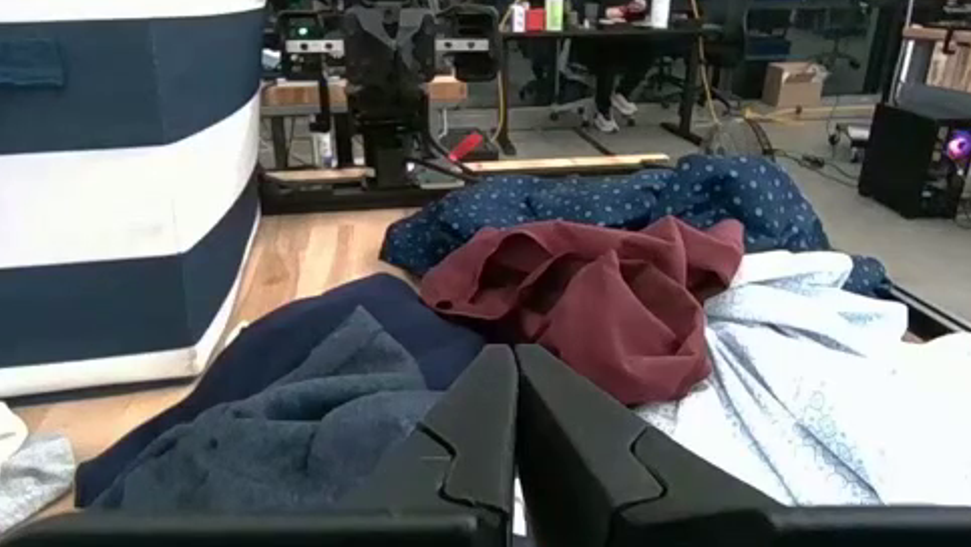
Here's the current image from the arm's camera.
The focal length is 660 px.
From the tips of the fingers, how far is it to the white cloth located at [843, 415], in cm? Format: JSON Answer: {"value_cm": 20.4}
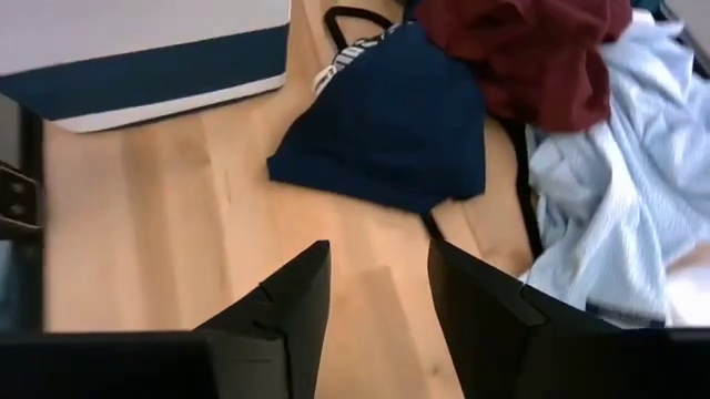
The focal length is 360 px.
From the tips of the fingers, how far is it to the white cloth located at [619, 175], in cm? Format: JSON Answer: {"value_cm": 29.5}
